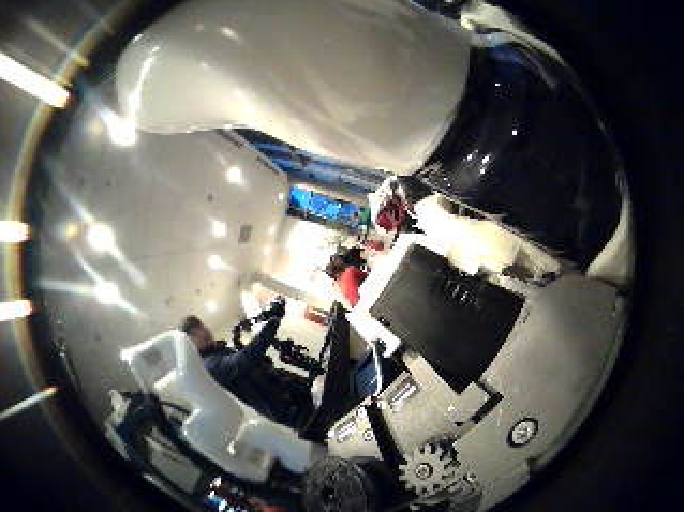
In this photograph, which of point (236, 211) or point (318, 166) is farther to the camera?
point (318, 166)

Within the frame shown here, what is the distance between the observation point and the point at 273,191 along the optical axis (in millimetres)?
5291

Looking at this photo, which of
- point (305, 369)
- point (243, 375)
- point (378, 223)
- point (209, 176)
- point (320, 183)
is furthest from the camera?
point (320, 183)

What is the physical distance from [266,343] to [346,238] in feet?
18.31

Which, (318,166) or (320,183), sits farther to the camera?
(320,183)

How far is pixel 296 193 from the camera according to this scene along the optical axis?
6507 millimetres

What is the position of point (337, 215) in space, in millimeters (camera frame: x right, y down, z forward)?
(-170, -1635, 6371)

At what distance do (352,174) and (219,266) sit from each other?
183.14 inches

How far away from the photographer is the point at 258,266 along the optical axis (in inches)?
221.90

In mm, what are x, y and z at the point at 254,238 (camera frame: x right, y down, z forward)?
(-2954, -564, 5010)

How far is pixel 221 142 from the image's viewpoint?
8.491 ft

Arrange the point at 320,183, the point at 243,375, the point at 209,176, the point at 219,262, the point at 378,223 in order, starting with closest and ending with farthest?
the point at 243,375 → the point at 378,223 → the point at 209,176 → the point at 219,262 → the point at 320,183

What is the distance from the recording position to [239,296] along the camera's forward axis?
15.866 ft

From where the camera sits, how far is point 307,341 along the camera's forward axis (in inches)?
210.31

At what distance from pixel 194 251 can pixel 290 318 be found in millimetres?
4098

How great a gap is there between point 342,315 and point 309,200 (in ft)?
20.21

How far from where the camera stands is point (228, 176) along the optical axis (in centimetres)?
320.2

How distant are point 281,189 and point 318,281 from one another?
3.83m

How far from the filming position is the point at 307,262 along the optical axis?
6212mm

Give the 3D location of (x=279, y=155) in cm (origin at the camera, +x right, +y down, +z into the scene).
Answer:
(-196.0, -316.9, 435.9)

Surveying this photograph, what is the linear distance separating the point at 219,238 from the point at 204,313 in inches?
83.74

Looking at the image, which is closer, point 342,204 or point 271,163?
point 271,163

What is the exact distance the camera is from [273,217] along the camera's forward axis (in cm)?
579.0
